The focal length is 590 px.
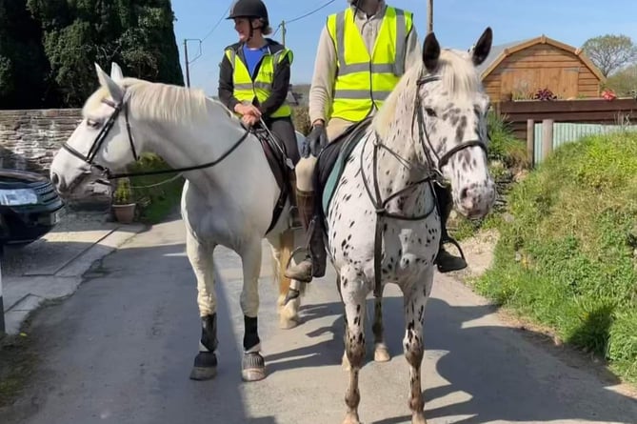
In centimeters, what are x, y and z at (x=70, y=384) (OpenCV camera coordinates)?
(-190, 132, 452)

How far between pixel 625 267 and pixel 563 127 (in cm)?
400

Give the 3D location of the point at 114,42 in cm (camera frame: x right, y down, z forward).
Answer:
(-602, -501, 1736)

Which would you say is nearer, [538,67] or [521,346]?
[521,346]

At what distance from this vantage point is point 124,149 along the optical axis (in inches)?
149

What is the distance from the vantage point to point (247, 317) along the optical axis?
4.68 meters

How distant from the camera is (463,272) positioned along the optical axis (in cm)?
753

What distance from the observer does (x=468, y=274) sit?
24.2 ft

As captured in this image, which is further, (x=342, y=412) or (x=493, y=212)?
(x=493, y=212)

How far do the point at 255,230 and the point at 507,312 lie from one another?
2985mm

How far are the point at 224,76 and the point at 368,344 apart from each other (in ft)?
8.82

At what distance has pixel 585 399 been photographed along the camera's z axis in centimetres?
407

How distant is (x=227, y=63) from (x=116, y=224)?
821cm

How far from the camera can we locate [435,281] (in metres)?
7.44

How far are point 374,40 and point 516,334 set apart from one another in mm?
3048

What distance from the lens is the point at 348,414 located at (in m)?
3.80

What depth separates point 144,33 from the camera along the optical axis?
1758 cm

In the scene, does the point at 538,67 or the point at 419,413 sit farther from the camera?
the point at 538,67

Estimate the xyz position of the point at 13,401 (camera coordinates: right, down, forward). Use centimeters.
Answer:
(-220, 137, 423)

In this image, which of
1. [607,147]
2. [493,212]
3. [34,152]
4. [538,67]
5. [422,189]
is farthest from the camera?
[538,67]

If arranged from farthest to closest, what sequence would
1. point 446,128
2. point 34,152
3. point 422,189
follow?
point 34,152
point 422,189
point 446,128

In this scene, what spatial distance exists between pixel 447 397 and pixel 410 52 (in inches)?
96.1

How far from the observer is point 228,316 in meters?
6.15
